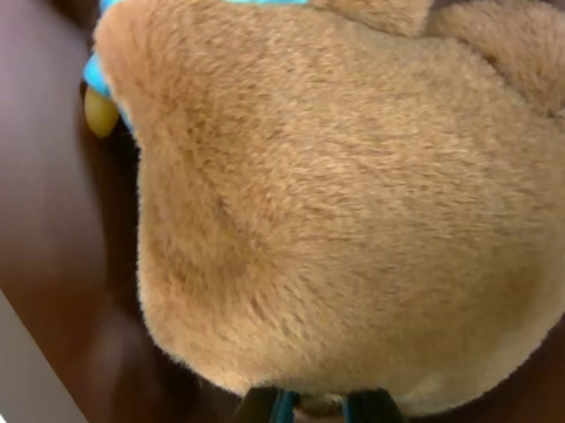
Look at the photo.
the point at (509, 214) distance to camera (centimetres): 8
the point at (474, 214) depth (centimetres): 7
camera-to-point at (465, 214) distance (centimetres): 7
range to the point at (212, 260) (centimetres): 8
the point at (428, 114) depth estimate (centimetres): 8
